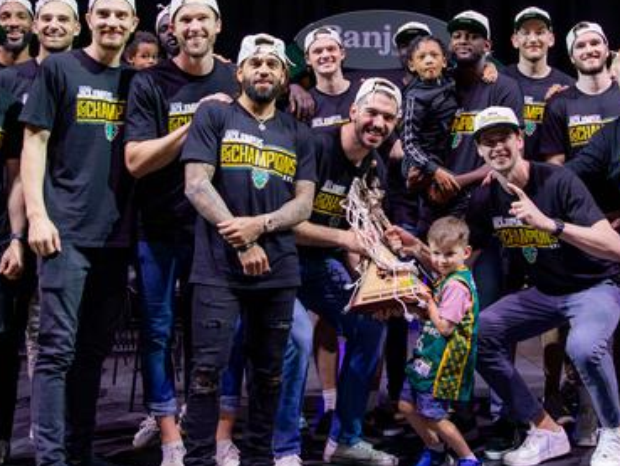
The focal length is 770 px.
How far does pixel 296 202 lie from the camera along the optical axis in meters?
2.94

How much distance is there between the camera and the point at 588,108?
3942 millimetres

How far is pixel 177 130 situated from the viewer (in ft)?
10.5

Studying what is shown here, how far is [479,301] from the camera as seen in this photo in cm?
373

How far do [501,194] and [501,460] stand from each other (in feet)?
3.98

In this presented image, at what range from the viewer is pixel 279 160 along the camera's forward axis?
297 centimetres

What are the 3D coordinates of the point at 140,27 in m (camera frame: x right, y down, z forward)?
(-1.74, -2.11, 8.17)

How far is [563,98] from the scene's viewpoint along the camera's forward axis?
4.03m

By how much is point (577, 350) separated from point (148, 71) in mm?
2175

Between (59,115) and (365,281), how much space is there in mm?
1391

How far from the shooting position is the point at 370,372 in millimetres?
3485

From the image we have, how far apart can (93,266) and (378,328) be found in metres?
1.25

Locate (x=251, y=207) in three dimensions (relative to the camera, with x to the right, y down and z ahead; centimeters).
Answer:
(-22, -9, 291)

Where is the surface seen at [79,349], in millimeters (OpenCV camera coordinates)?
(-942, 478, 3291)

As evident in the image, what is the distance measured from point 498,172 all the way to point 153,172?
1.50 meters

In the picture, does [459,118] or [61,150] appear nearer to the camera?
[61,150]

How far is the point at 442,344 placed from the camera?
3.14 metres

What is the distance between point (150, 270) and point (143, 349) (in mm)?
343

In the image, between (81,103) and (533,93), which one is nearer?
(81,103)

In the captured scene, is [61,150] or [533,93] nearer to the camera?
[61,150]

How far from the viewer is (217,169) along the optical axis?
2.94m
